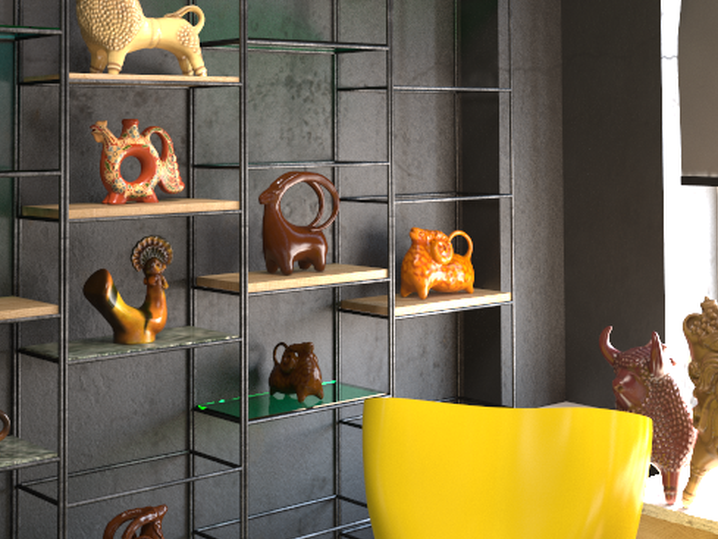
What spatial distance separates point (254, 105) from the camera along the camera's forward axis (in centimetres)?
382

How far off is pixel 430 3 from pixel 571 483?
1.96 metres

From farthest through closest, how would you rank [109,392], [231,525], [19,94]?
1. [231,525]
2. [109,392]
3. [19,94]

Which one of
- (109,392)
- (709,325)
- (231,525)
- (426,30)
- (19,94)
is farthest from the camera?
(426,30)

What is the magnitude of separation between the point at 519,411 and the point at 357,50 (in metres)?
1.42

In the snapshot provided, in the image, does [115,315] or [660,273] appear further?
[660,273]

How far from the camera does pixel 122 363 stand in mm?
3638

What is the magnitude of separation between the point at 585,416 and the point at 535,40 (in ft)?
6.00

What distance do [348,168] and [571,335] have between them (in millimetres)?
986

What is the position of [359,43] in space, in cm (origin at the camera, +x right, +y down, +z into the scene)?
(0, -64, 370)

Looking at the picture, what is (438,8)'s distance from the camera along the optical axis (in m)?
4.21

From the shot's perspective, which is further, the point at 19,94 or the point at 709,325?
the point at 19,94

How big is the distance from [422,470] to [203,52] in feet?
4.72

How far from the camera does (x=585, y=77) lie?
13.9ft

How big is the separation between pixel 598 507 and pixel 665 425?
25.3 inches

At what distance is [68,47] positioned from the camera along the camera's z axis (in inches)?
125

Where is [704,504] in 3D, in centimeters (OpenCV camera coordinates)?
(87, 59, 332)

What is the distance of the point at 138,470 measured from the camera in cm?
370

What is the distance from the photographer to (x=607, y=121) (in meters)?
4.19

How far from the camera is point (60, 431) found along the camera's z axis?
10.7 ft

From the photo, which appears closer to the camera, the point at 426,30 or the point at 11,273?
the point at 11,273

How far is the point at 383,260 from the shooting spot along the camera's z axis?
13.6 feet

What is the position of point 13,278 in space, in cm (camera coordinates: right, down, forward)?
(-86, 1, 342)
